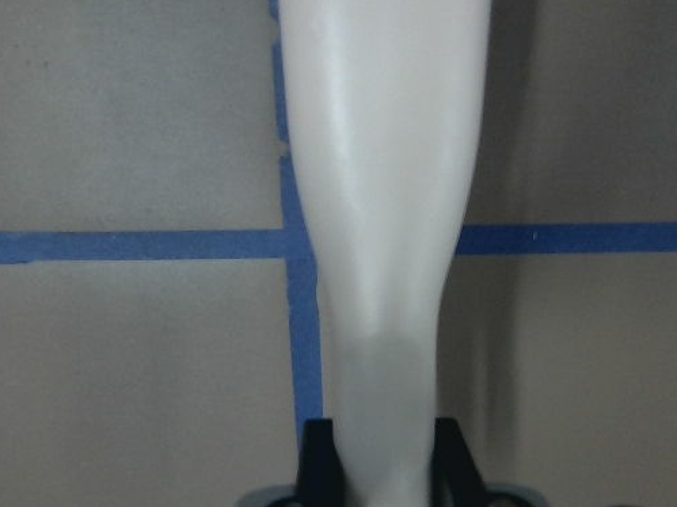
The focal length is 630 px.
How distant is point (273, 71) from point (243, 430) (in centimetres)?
12.6

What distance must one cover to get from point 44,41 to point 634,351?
0.202 meters

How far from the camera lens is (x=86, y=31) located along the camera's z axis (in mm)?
165

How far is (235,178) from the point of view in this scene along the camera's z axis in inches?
7.17

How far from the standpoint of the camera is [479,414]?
21.9cm

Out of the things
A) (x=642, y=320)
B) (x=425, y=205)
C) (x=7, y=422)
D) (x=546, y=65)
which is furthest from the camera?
(x=7, y=422)

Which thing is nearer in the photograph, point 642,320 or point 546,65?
point 546,65

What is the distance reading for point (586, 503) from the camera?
0.236 meters

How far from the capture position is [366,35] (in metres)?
0.127

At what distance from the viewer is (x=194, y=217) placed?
0.188 meters

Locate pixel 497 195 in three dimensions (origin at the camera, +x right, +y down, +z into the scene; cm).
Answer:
(4.7, -1.7, 18.4)

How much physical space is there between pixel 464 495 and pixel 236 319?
0.336 feet

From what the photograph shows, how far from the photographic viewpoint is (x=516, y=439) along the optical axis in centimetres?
22.4

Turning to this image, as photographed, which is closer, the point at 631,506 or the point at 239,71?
the point at 239,71

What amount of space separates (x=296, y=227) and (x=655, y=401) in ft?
0.450

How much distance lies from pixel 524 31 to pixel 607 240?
0.069m

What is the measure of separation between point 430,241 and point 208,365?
105 millimetres

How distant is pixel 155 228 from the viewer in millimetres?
190

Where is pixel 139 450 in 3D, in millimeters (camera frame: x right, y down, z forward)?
(-72, 71, 229)

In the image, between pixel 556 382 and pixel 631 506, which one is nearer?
pixel 556 382

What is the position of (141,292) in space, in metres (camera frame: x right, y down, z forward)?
(-0.063, 0.012, 0.200)

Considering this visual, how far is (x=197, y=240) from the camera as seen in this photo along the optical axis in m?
0.192

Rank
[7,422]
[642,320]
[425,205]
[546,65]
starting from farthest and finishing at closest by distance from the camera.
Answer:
1. [7,422]
2. [642,320]
3. [546,65]
4. [425,205]
